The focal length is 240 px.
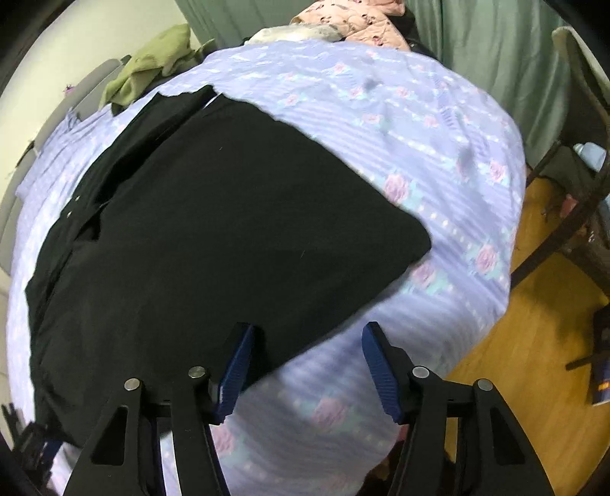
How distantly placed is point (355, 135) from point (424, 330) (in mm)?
154

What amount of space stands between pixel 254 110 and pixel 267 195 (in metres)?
0.121

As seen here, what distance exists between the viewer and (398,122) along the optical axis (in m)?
0.172

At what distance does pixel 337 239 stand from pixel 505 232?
0.150 m

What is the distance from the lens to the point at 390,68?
0.221m

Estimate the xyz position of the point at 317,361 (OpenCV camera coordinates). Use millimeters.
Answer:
(5, 55, 122)

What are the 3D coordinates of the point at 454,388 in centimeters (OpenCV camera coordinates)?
(5.6, 4.8, 6.7)

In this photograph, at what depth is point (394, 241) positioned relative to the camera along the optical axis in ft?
0.448

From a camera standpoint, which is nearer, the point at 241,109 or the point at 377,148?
the point at 377,148

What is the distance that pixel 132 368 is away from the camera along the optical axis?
11.9 cm

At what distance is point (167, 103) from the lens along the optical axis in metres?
0.292

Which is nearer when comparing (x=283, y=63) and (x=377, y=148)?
(x=377, y=148)

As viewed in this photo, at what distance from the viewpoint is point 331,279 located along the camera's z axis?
0.433 ft

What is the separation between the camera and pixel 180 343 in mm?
125

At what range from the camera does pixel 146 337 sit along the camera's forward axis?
0.420 feet

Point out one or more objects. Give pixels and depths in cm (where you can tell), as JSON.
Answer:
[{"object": "chair", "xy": [580, 153]}, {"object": "pants", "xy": [229, 229], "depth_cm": 15.0}, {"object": "bare sheet", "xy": [439, 153], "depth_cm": 15.8}]

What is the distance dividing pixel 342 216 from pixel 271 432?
0.457 ft

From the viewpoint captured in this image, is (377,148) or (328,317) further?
(377,148)
